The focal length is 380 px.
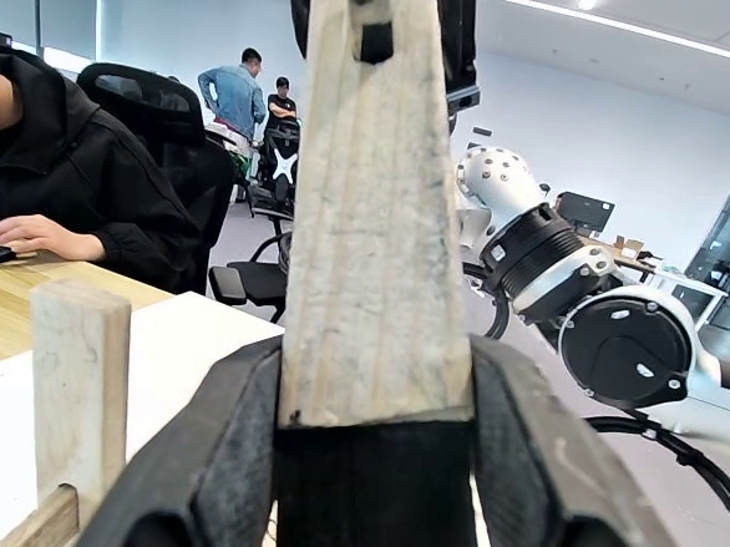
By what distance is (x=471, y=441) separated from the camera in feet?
0.231

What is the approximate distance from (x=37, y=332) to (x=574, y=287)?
292mm

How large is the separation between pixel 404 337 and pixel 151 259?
852mm

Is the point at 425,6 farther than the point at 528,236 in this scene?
No

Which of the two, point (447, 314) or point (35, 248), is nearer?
point (447, 314)

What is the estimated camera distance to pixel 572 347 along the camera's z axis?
247mm

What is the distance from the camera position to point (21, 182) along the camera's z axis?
0.735m

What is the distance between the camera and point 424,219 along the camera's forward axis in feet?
0.271

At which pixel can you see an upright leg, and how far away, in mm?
(374, 228), 83 mm

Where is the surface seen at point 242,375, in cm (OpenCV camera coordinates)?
(-2.2, 1.8, 6.5)

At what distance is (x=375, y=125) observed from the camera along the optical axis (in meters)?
0.090

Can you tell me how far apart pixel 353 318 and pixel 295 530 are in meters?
0.042

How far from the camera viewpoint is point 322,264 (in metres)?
0.081

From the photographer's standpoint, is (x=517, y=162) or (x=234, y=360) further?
(x=517, y=162)

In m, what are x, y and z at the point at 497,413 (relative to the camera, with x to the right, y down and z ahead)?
(0.023, 0.024, 0.063)

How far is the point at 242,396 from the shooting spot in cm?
6.1

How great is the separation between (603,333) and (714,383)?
0.243ft

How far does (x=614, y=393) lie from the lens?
23.9 cm
